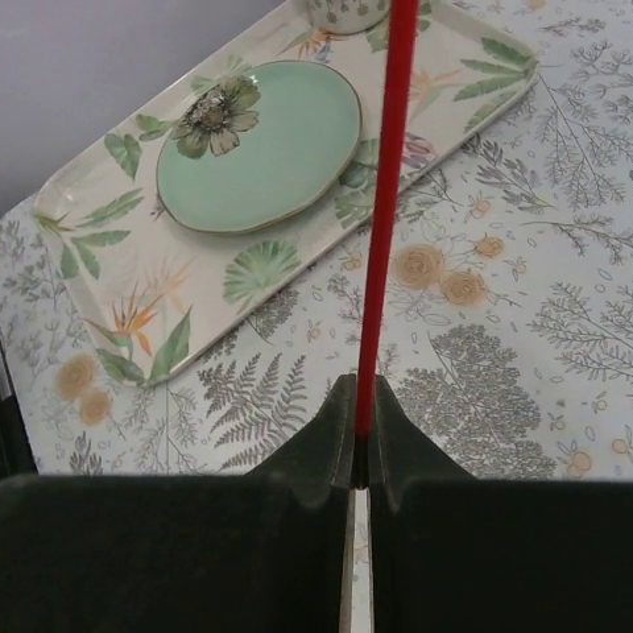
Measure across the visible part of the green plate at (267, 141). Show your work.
True span ≈ 19.4 cm
Edges: (159, 186), (358, 107)
Apparent span = √((358 - 159)² + (186 - 107)²) = 214 px
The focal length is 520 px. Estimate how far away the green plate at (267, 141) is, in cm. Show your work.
Depth = focal length × true span / apparent span = 520 × 19.4 / 214 = 47.1 cm
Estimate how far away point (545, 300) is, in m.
0.36
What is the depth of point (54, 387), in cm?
43.9
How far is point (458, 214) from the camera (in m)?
0.41
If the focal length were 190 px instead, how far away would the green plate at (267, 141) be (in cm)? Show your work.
Depth = focal length × true span / apparent span = 190 × 19.4 / 214 = 17.2 cm
